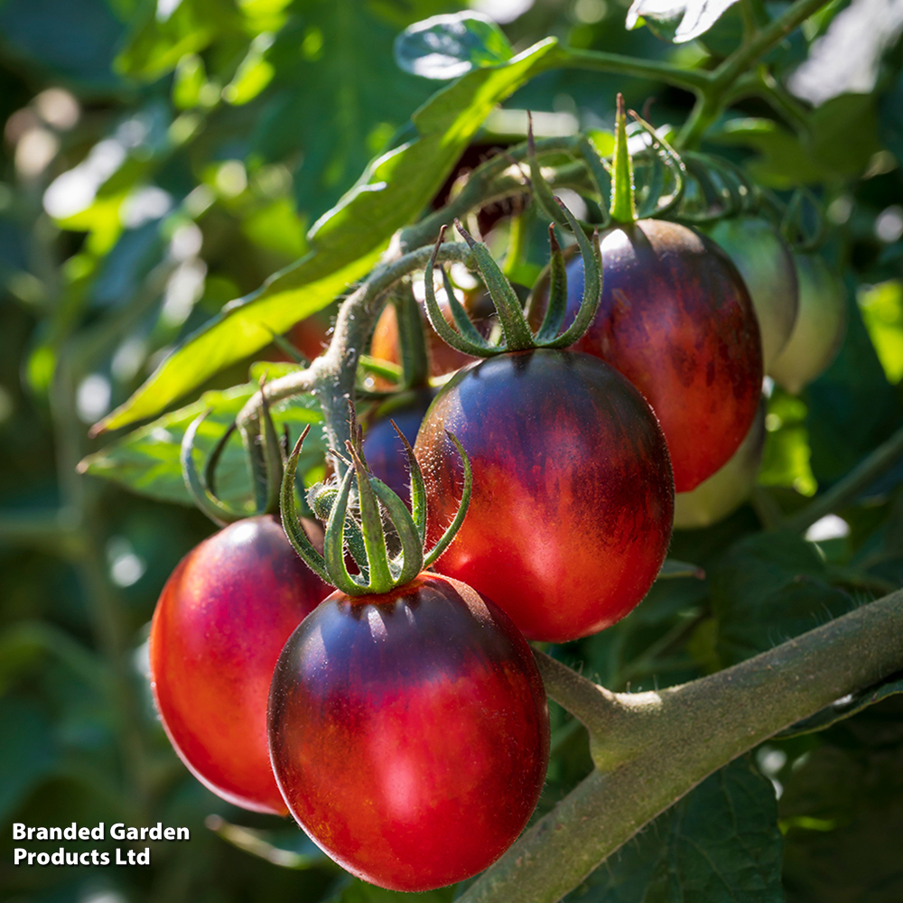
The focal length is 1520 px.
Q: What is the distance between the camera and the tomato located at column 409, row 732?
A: 18.9 centimetres.
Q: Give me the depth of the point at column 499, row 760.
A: 19.1 centimetres.
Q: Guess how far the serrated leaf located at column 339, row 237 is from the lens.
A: 25.1 centimetres.
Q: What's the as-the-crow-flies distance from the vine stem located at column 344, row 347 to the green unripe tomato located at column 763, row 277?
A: 7.4 centimetres.
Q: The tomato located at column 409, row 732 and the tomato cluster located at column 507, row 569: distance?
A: 2.7 centimetres.
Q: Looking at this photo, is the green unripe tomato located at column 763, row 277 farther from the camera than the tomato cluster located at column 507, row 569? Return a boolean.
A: True
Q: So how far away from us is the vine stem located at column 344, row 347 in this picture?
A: 22.2 centimetres.
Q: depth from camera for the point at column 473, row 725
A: 18.9 centimetres.
